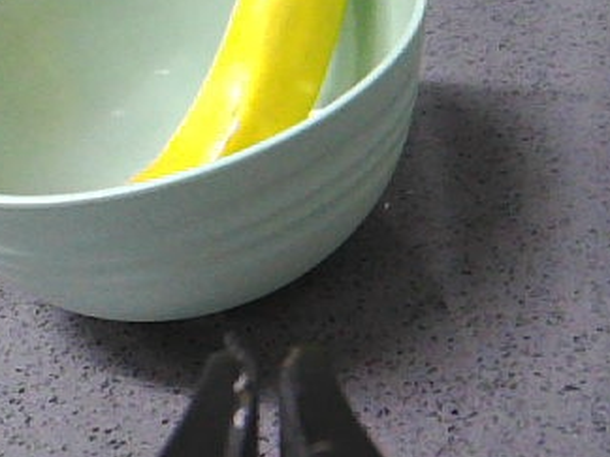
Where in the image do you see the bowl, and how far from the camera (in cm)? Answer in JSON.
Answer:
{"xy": [151, 205], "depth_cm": 25.4}

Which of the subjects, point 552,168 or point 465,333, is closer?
point 465,333

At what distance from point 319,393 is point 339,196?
19.0 cm

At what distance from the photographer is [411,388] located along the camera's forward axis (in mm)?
302

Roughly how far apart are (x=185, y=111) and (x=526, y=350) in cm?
18.8

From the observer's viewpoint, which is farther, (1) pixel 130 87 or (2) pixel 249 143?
(1) pixel 130 87

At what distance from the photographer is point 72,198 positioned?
250 millimetres

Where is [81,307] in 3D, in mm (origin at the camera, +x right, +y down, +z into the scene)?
(-74, 26, 303)

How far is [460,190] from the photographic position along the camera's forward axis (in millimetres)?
377

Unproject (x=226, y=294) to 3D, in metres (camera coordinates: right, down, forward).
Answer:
(-0.025, 0.021, 0.296)

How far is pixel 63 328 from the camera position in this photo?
354mm

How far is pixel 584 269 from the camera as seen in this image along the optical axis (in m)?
0.331

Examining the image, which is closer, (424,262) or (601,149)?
(424,262)

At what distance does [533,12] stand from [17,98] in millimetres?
266

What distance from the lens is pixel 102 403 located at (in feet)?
1.049

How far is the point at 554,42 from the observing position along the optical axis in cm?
45.5

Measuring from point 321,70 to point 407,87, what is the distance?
7.1 centimetres

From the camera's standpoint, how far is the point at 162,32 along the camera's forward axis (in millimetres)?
413
